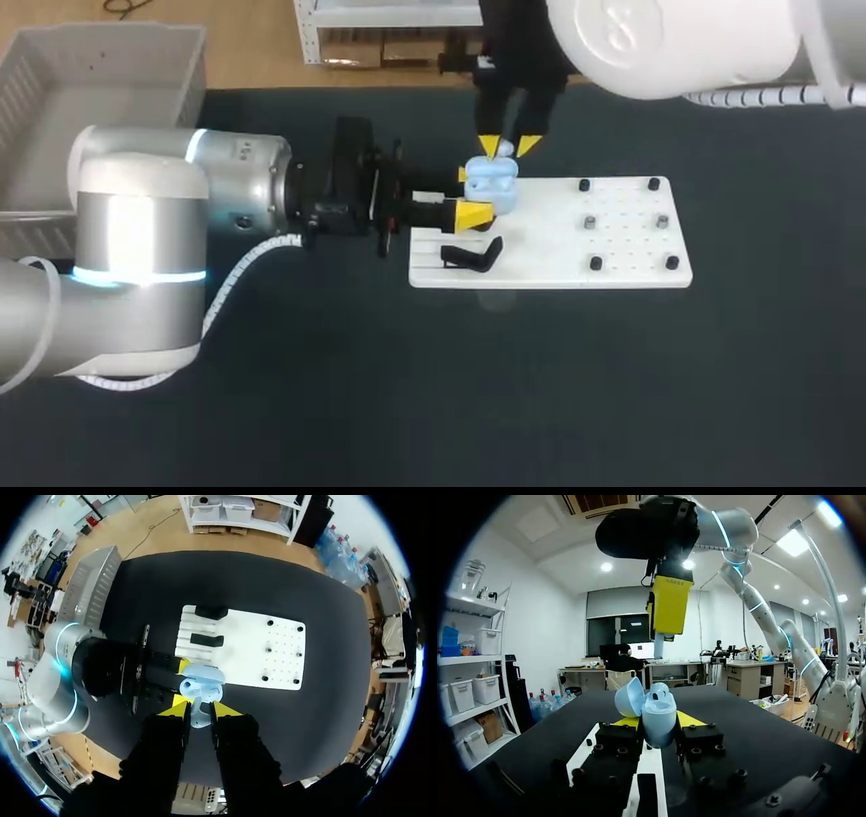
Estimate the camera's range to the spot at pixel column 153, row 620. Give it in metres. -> 0.326 m
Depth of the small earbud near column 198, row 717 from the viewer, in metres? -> 0.097 m
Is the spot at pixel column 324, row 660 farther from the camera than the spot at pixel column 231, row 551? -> no
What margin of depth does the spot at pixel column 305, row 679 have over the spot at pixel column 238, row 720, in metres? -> 0.191 m
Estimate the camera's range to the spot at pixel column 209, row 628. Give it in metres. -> 0.303 m
